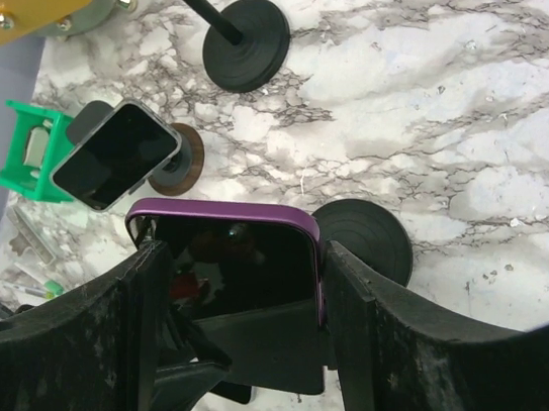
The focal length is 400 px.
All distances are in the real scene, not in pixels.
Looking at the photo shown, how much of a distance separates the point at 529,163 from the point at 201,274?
11.92 inches

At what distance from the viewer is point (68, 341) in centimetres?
6.8

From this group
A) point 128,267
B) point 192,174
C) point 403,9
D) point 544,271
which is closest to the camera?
point 128,267

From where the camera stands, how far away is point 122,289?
96 mm

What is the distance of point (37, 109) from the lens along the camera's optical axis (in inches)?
20.26

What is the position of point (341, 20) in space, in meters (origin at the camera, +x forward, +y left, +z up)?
(0.417, -0.070, 0.196)

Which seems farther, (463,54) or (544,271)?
(463,54)

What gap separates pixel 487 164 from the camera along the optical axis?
34.4 centimetres

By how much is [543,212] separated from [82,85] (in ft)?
2.024

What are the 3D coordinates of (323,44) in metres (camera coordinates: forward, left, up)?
(0.424, -0.052, 0.173)

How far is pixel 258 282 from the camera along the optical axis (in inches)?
5.86

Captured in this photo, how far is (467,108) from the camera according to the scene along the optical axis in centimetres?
35.5

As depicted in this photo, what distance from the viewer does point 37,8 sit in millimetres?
460

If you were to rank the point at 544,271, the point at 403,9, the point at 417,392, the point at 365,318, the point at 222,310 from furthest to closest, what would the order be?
the point at 403,9 > the point at 544,271 > the point at 222,310 > the point at 365,318 > the point at 417,392

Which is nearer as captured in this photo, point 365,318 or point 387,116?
point 365,318

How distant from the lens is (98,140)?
0.404 metres

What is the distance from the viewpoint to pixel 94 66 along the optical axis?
0.591 meters

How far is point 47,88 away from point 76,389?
27.83 inches

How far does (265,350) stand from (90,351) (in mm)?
122

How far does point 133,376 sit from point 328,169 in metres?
0.331

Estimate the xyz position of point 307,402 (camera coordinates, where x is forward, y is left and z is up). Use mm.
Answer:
(397, -33, -196)

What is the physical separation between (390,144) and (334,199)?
0.249ft

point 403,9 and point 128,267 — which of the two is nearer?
point 128,267
